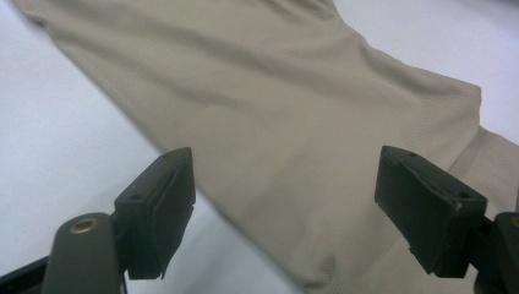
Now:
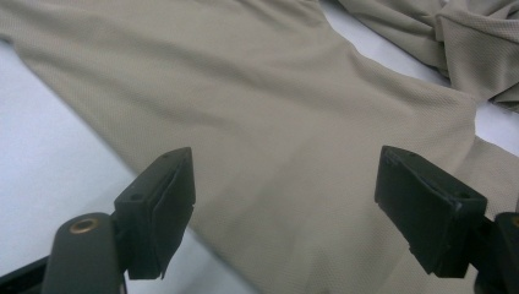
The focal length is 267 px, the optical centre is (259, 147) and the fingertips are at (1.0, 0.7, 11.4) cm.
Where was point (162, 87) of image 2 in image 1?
[180, 69]
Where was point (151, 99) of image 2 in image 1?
[170, 80]
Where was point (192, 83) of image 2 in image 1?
[209, 67]
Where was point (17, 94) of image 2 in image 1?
[49, 72]
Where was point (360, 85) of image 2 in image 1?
[368, 74]
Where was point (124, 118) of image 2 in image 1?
[145, 95]
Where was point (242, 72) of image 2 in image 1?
[257, 59]
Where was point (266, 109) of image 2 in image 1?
[278, 94]
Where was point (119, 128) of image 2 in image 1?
[141, 104]
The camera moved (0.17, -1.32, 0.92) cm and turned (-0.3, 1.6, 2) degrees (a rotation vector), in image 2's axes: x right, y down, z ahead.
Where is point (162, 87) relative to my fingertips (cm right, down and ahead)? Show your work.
Match in image 1: (180, 69)
Lens distortion: small
Without the rotation = (180, 69) rotated by (0.3, -1.6, -2) degrees = (169, 70)
Parallax in y = 70 - 87 = -17 px
Pixels from centre = 70 - 147 = -77 px
Depth = (focal length * move down - pixels from centre * move ahead) / parallax = (267 * (-1.32) - (-77) * 0.92) / (-17) = (-352.44 - (-70.84)) / (-17) = -281.6 / (-17) = 16.6 cm
Right of the camera = (x - centre x) * depth / focal length = (162 - 259) * 16.6 / 267 = -6.0 cm
Down from the camera = (y - centre y) * depth / focal length = (87 - 147) * 16.6 / 267 = -3.7 cm
From the fingertips = (right, down, depth) - fingertips = (-6.0, -3.7, 16.6) - (1.0, 0.7, 11.4) = (-7.0, -4.4, 5.2) cm
Would the fingertips close on that exact spot? no
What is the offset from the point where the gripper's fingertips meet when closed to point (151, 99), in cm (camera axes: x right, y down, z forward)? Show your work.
Match in image 1: (170, 80)
Lens distortion: small
Without the rotation = (170, 80) rotated by (0.3, -1.6, -2) degrees = (159, 81)
Parallax in y = 81 - 99 = -18 px
Pixels from centre = 81 - 147 = -66 px
Depth = (focal length * move down - pixels from centre * move ahead) / parallax = (267 * (-1.32) - (-66) * 0.92) / (-18) = (-352.44 - (-60.72)) / (-18) = -291.72 / (-18) = 16.2 cm
Right of the camera = (x - centre x) * depth / focal length = (151 - 259) * 16.2 / 267 = -6.6 cm
Down from the camera = (y - centre y) * depth / focal length = (99 - 147) * 16.2 / 267 = -2.9 cm
From the fingertips = (right, down, depth) - fingertips = (-6.6, -2.9, 16.2) - (1.0, 0.7, 11.4) = (-7.6, -3.6, 4.8) cm
Would the fingertips close on that exact spot? no
